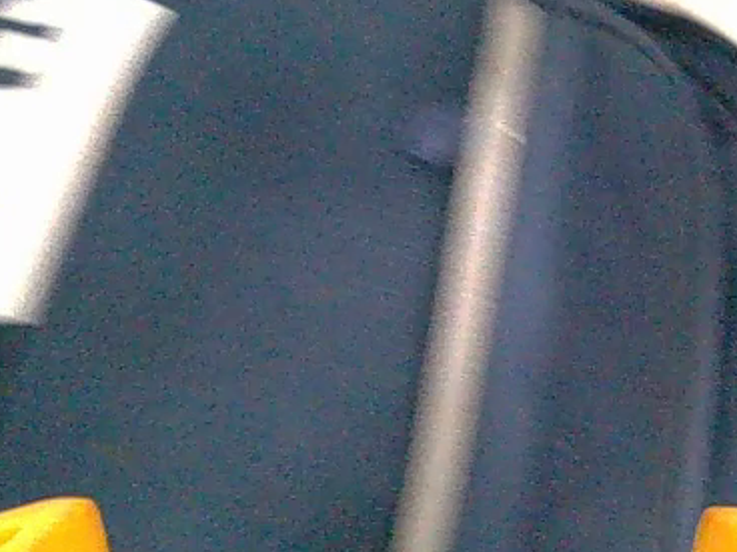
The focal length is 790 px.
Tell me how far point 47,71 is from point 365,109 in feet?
0.348

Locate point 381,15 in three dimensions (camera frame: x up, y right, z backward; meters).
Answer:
(0.073, 0.004, -0.219)

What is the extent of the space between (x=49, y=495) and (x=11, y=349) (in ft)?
0.133

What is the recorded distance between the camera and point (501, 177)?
196 mm

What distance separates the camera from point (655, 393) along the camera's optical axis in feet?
0.571

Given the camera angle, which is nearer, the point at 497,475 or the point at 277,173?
the point at 497,475

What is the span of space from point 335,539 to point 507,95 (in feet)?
0.385

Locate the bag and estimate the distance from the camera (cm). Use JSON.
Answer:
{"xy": [245, 293], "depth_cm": 19.6}

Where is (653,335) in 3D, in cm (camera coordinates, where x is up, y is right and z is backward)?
(-1.4, 6.5, -17.9)

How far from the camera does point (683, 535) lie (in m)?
0.163

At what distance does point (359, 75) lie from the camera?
213 mm

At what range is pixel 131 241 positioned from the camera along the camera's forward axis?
0.677 ft

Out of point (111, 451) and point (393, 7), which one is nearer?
point (111, 451)

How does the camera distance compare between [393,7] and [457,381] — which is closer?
[457,381]

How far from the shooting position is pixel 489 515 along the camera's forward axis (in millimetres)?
173

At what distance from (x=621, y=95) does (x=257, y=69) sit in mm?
99

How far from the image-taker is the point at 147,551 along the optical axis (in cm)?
17.8

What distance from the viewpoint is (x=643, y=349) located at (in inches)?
7.01
